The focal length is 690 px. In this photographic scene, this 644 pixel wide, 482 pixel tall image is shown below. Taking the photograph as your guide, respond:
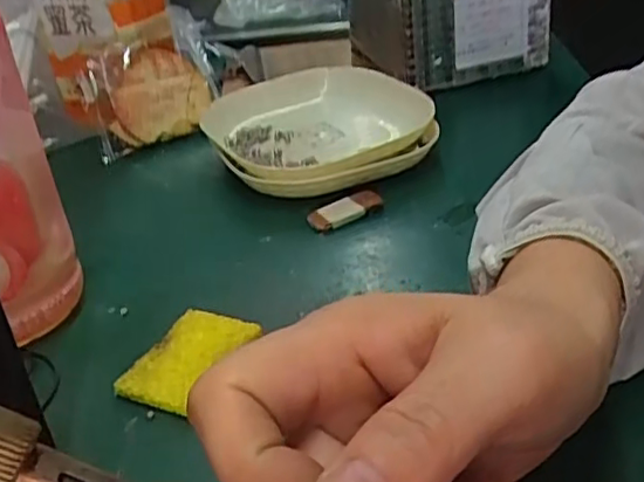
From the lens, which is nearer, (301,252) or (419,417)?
(419,417)

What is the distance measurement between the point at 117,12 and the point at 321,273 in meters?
0.251

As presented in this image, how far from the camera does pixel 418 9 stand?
0.542 meters

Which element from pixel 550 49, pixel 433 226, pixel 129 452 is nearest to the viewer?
pixel 129 452

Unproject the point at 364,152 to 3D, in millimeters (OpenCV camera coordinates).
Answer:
(25, -52, 404)

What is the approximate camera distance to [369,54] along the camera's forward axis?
61.6cm

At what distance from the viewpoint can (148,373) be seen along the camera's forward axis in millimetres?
286

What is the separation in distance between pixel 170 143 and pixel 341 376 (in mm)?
380

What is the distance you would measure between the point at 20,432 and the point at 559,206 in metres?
0.203

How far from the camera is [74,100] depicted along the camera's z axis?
0.537m

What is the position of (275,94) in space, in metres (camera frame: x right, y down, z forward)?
(-0.035, -0.110, 0.515)

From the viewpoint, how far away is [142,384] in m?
0.281

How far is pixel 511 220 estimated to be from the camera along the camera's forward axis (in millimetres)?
270

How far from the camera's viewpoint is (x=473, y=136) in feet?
1.919

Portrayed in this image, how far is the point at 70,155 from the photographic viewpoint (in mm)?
491

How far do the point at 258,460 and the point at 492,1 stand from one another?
19.24 inches

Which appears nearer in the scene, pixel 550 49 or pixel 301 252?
pixel 301 252

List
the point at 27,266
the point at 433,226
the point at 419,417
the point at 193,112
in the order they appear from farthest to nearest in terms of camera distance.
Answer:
the point at 193,112 → the point at 433,226 → the point at 27,266 → the point at 419,417

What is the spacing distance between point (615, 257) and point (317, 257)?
0.168 metres

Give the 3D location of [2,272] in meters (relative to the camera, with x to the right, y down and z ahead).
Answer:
(-0.136, 0.013, 0.294)

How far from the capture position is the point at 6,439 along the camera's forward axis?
0.319 feet

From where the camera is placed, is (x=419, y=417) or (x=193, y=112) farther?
(x=193, y=112)

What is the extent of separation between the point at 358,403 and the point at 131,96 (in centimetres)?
39.3
